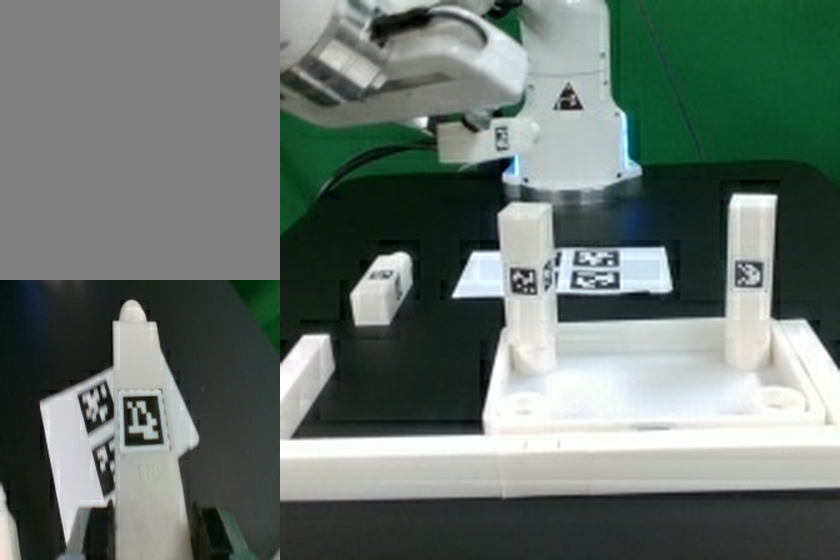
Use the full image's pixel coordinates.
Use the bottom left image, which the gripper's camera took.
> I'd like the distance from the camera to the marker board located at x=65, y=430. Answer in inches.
about 11in
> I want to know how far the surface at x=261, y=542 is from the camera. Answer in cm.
about 28cm
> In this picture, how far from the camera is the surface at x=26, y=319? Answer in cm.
about 35cm
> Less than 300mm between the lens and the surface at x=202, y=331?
no
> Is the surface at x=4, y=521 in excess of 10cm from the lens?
yes
